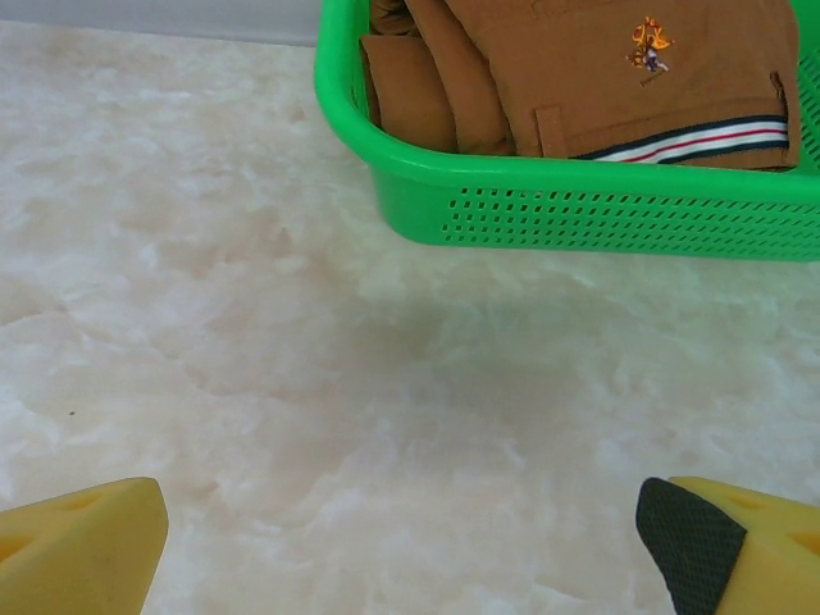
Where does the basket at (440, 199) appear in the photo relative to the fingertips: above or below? above
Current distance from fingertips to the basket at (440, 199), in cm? 18.8
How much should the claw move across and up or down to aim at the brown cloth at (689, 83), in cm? 15.2 right and 6.7 up
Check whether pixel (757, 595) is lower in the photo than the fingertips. yes
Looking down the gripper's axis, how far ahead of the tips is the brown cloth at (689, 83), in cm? 22.9
